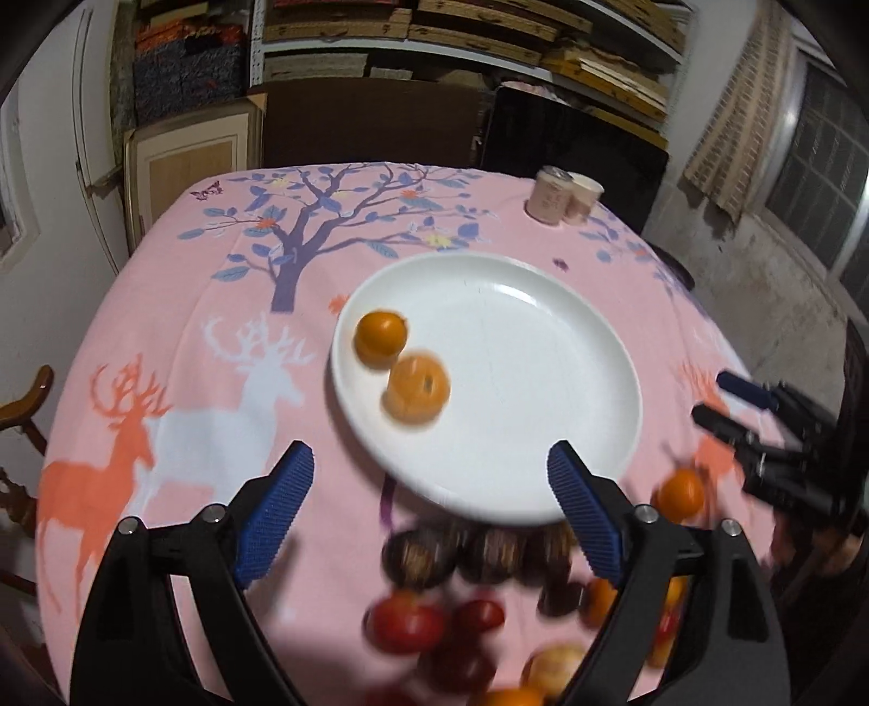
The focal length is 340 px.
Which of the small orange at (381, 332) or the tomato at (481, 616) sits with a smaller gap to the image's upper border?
the small orange
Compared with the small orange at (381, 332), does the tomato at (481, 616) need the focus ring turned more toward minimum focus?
yes
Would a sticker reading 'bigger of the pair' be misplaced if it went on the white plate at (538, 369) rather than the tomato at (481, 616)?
no
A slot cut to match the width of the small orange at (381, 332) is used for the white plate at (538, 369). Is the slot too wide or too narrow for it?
too narrow
